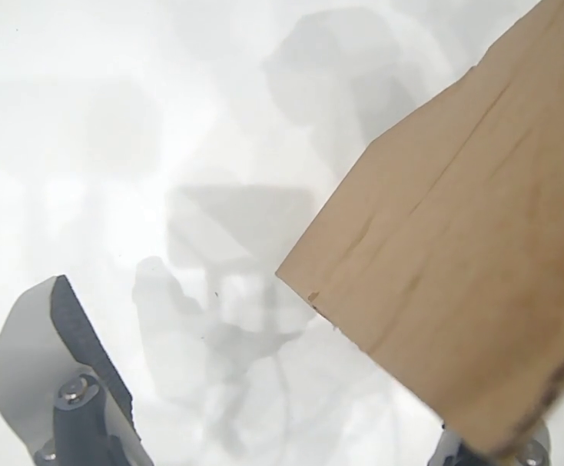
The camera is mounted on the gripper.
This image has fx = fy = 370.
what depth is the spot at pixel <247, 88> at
Looks like 17.5 centimeters.

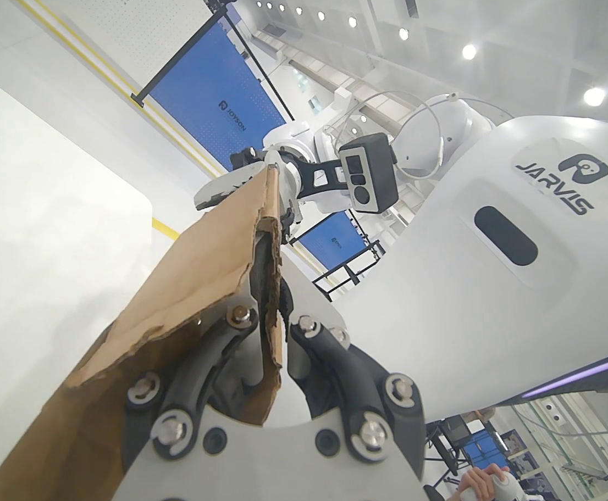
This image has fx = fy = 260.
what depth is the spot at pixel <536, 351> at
Looks like 23.6 centimeters.

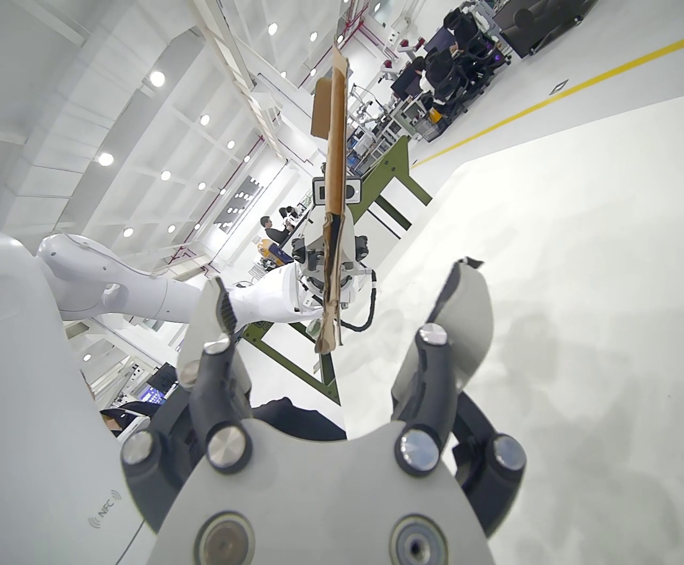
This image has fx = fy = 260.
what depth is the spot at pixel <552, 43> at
Looks like 252.8 centimeters.

